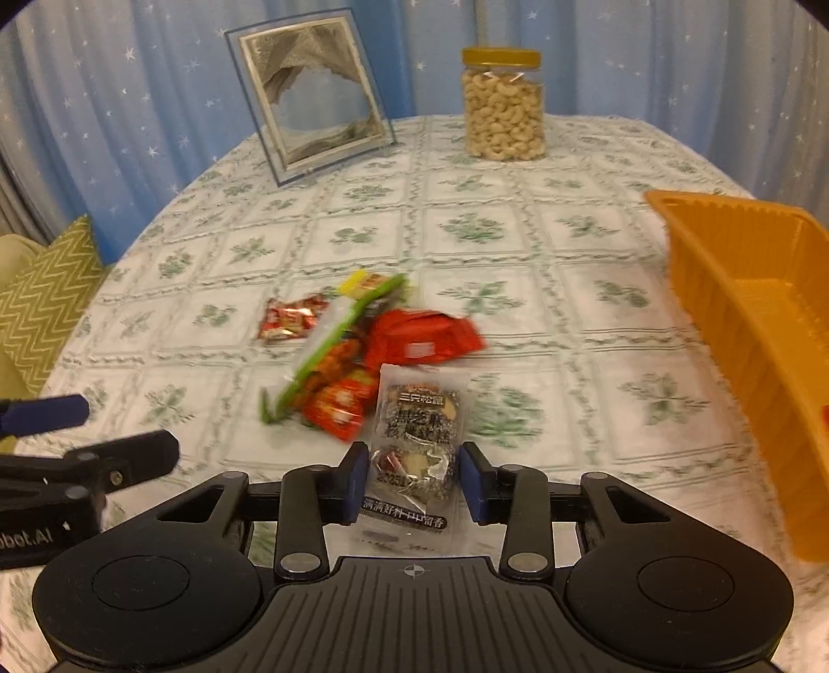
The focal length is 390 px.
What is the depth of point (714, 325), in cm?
17.3
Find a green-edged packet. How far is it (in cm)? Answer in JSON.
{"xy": [329, 342], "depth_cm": 19.6}
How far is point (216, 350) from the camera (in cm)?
24.3
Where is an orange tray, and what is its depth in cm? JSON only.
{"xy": [736, 290], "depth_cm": 13.8}
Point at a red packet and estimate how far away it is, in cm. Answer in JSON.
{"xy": [420, 339], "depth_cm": 19.8}
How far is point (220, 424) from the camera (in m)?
0.202
